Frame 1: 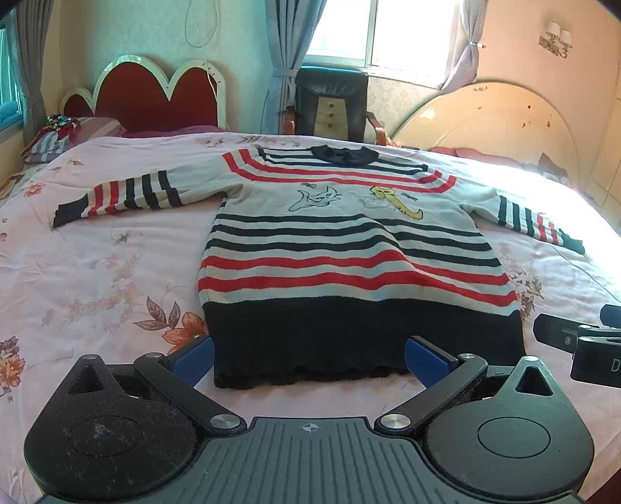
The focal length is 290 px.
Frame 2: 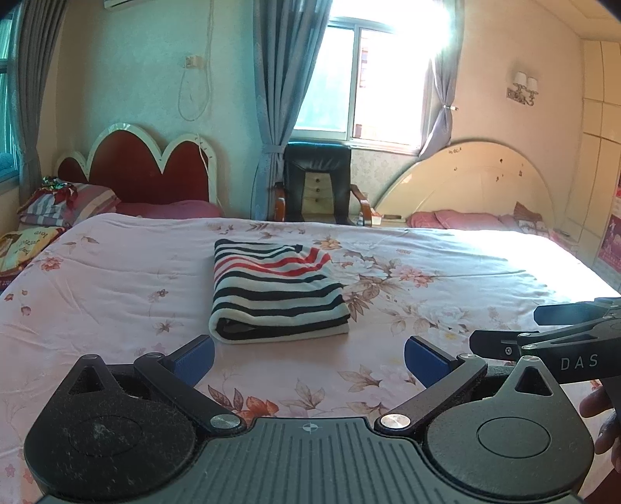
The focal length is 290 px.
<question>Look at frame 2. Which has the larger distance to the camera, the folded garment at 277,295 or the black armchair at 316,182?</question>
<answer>black armchair</answer>
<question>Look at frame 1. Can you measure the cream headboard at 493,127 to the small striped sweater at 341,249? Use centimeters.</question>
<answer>213</answer>
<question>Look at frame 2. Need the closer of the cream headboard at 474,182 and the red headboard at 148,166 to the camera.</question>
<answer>red headboard</answer>
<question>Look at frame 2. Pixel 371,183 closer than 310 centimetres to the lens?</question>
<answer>yes</answer>
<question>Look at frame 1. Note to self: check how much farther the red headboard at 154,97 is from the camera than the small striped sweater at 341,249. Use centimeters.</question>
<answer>118</answer>
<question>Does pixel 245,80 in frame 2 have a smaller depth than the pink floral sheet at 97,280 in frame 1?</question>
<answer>no</answer>
